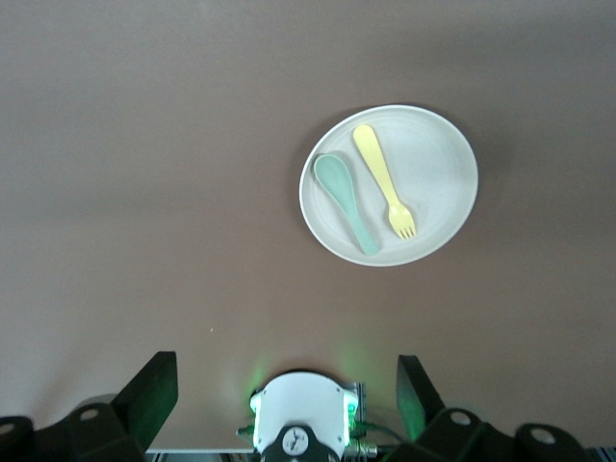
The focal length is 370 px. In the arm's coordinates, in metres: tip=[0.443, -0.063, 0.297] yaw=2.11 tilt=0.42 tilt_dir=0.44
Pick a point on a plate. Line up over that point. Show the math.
Plate: pixel (430, 161)
Where the gripper would land: (311, 163)
Error right in the image ≈ 0.134 m
Error up in the image ≈ 0.000 m
Image right, in the arm's axes = (cos(yaw), sin(yaw)) = (cos(2.11), sin(2.11)) = (-0.513, 0.858)
Image up, in the arm's axes = (-sin(yaw), cos(yaw)) = (-0.858, -0.513)
Move = error right · image right + error up · image up = 0.134 · (-0.513, 0.858) + 0.000 · (-0.858, -0.513) = (-0.069, 0.115) m
Target = tip + move = (0.443, -0.063) + (-0.069, 0.115) = (0.374, 0.052) m
Distance to move = √((-0.069)² + 0.115²) = 0.134 m
Lined up before moving (within 0.02 m)? 0.134 ≥ 0.02, so no
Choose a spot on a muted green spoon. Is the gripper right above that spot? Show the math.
Muted green spoon: pixel (332, 173)
Where the gripper would land: (311, 163)
Error right in the image ≈ 0.024 m
Error up in the image ≈ -0.013 m
Image right, in the arm's axes = (cos(yaw), sin(yaw)) = (cos(2.11), sin(2.11)) = (-0.513, 0.858)
Image up, in the arm's axes = (-sin(yaw), cos(yaw)) = (-0.858, -0.513)
Move = error right · image right + error up · image up = 0.024 · (-0.513, 0.858) + (-0.013) · (-0.858, -0.513) = (-0.001, 0.027) m
Target = tip + move = (0.443, -0.063) + (-0.001, 0.027) = (0.442, -0.036) m
Distance to move = √((-0.001)² + 0.027²) = 0.027 m
Lined up (within 0.02 m)? 0.027 ≥ 0.02, so no
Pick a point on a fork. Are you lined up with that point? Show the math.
Fork: pixel (400, 218)
Where the gripper would land: (311, 163)
Error right in the image ≈ 0.107 m
Error up in the image ≈ -0.072 m
Image right, in the arm's axes = (cos(yaw), sin(yaw)) = (cos(2.11), sin(2.11)) = (-0.513, 0.858)
Image up, in the arm's axes = (-sin(yaw), cos(yaw)) = (-0.858, -0.513)
Move = error right · image right + error up · image up = 0.107 · (-0.513, 0.858) + (-0.072) · (-0.858, -0.513) = (0.007, 0.129) m
Target = tip + move = (0.443, -0.063) + (0.007, 0.129) = (0.450, 0.066) m
Distance to move = √(0.007² + 0.129²) = 0.129 m
Lined up (within 0.02 m)? 0.129 ≥ 0.02, so no
